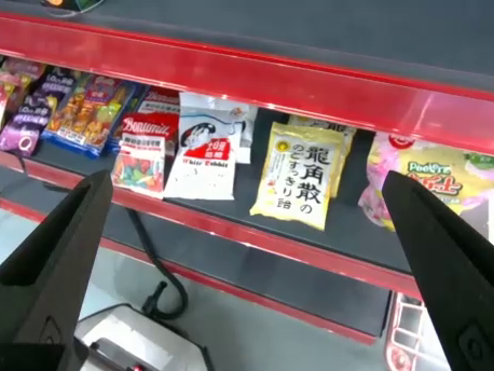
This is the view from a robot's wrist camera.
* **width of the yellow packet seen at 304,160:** 124 millimeters.
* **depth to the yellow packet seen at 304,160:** 642 millimeters.
